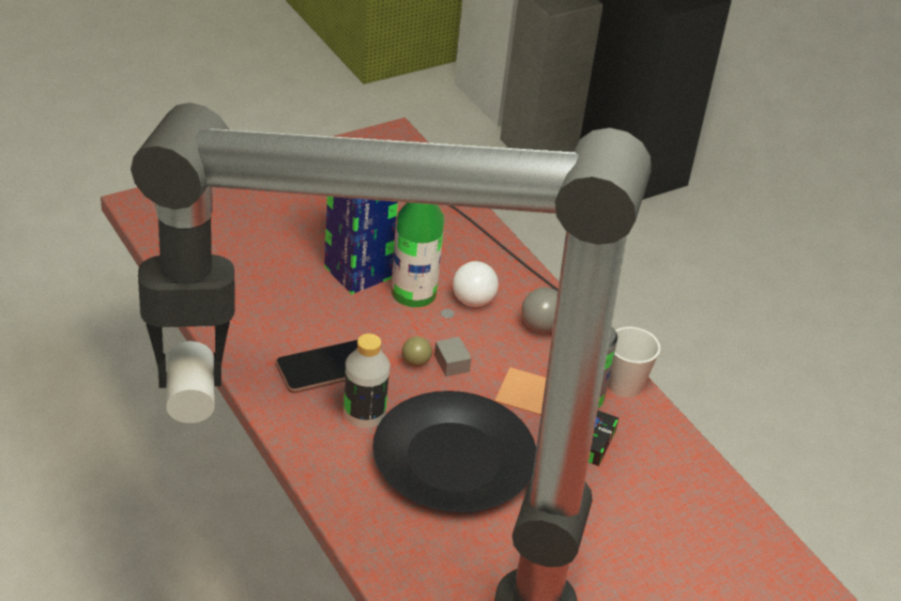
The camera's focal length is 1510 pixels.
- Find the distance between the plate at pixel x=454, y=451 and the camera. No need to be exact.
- Looking through the camera, the plate at pixel x=454, y=451 is about 2.0 m away.
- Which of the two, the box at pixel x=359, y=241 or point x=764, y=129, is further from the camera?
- Of the box at pixel x=359, y=241 and point x=764, y=129, the more distant from the viewpoint is point x=764, y=129.
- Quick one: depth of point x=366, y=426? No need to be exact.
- By my estimate, point x=366, y=426 is 2.0 m from the camera.
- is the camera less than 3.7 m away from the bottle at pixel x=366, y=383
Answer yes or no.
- Yes
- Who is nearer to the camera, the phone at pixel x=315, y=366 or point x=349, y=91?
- Between the phone at pixel x=315, y=366 and point x=349, y=91, the one that comes first in depth is the phone at pixel x=315, y=366.
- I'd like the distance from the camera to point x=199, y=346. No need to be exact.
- The camera depth at point x=199, y=346 is 1.7 m.
